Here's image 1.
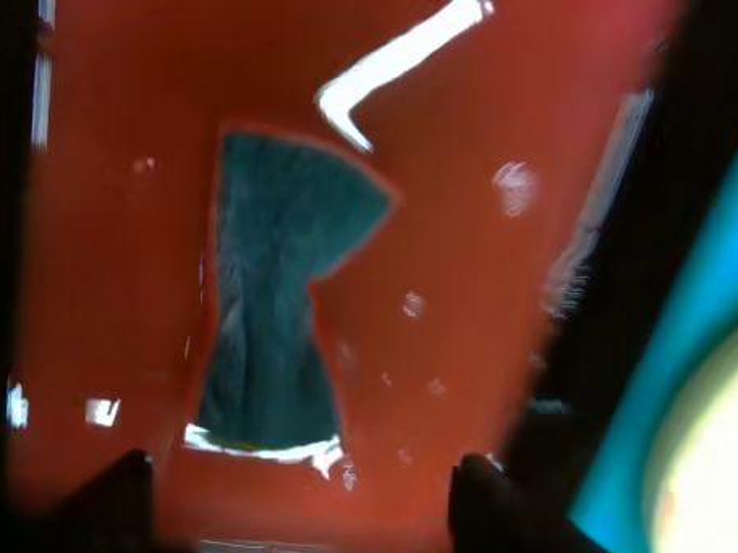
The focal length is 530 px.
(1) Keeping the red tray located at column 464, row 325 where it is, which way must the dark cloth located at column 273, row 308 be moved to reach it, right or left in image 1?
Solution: right
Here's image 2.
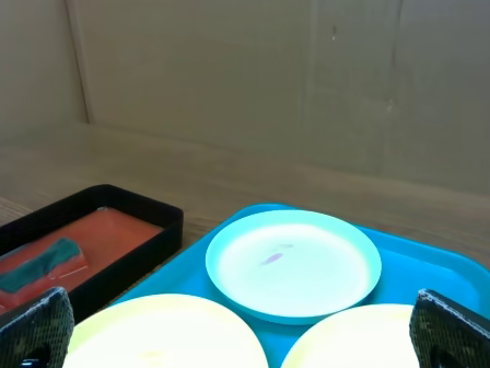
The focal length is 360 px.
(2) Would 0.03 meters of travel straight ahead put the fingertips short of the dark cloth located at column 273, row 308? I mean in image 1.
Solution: yep
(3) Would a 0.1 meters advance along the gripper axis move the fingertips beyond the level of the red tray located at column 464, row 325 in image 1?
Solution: yep
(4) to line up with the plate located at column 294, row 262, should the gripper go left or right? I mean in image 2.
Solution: right
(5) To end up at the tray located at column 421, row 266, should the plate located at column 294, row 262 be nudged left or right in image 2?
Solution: right
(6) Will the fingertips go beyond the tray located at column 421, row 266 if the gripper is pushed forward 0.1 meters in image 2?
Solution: nope
